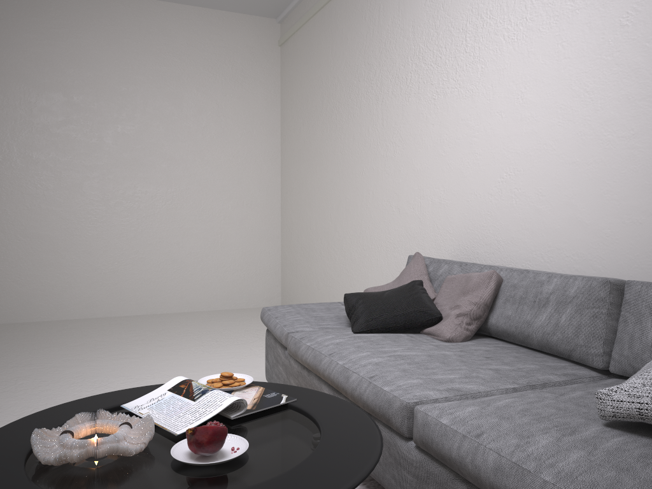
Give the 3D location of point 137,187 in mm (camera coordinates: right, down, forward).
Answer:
(-2143, -586, 5737)

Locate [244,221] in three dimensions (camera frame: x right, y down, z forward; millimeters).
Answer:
(-1143, -263, 6214)

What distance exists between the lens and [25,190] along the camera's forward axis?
532 centimetres

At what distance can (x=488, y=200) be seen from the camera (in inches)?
121

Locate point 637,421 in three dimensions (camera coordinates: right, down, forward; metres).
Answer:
(0.66, 0.40, 1.30)

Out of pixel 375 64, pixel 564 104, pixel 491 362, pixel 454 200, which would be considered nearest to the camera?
pixel 491 362

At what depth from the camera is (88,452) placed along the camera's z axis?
1.15m

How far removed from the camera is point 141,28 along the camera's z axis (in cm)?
570

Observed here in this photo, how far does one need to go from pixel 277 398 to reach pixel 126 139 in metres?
4.80

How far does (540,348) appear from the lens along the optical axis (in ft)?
7.24

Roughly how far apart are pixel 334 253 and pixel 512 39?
259 cm

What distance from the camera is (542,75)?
2.69m

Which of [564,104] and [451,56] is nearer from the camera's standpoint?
[564,104]

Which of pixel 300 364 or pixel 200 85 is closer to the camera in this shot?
pixel 300 364

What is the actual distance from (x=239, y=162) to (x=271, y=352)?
3.72m

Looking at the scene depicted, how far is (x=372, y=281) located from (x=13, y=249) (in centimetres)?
347

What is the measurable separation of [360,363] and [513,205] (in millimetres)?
1330

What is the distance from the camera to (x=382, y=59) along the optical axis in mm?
4138

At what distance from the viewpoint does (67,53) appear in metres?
5.43

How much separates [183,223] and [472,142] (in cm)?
369

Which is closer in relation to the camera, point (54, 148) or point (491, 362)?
point (491, 362)

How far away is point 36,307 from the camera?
17.7 feet

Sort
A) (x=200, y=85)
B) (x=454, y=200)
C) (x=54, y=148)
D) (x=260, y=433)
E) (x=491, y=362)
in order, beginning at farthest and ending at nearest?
(x=200, y=85), (x=54, y=148), (x=454, y=200), (x=491, y=362), (x=260, y=433)
